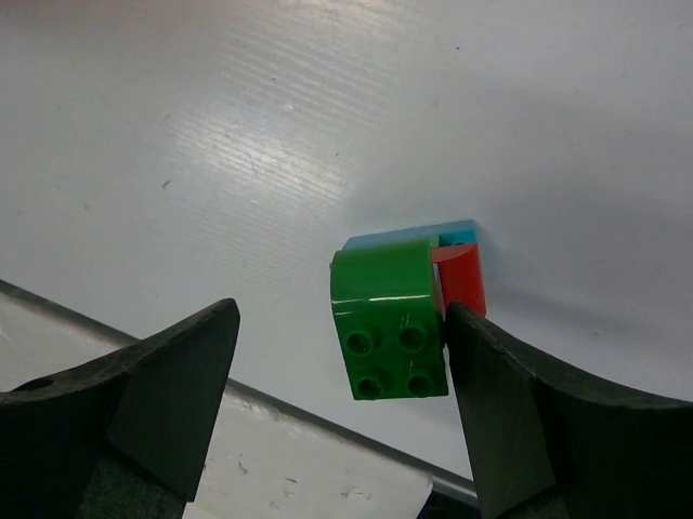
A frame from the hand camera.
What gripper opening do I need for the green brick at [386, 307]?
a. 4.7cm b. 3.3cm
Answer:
b
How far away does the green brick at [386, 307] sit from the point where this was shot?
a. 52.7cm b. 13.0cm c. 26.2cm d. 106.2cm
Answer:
b
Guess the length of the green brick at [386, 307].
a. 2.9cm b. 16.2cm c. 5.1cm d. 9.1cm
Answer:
c
